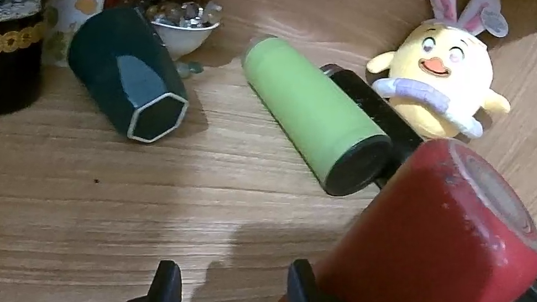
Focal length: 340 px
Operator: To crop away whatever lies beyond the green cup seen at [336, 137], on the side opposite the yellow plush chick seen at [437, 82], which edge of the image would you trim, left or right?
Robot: Left
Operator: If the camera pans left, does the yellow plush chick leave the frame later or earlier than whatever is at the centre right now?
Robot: Earlier
